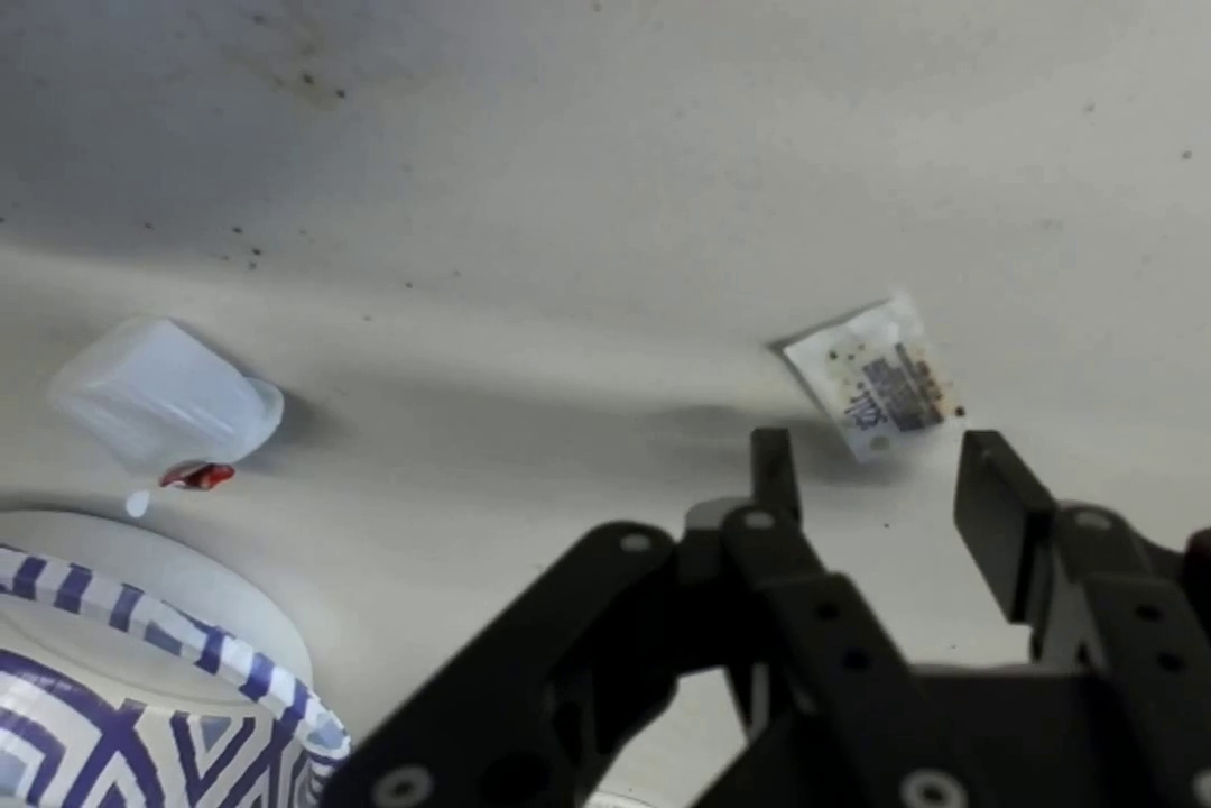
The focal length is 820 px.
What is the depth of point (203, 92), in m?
0.14
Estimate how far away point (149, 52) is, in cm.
13.8
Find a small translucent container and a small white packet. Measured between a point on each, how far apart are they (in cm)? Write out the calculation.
Small translucent container: at (168, 394), depth ~ 16.7 cm
Small white packet: at (869, 376), depth ~ 17.0 cm
Difference in the image plane ~ 14.3 cm
Depth difference = 17.0 - 16.7 = 0.3 cm
Total distance = sqrt(difference in the image plane**2 + depth difference**2) = sqrt(14.3**2 + 0.3**2) = 14.3 cm
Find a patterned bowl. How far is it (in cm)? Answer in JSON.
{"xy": [147, 683], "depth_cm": 27.5}
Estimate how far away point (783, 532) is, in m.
0.12
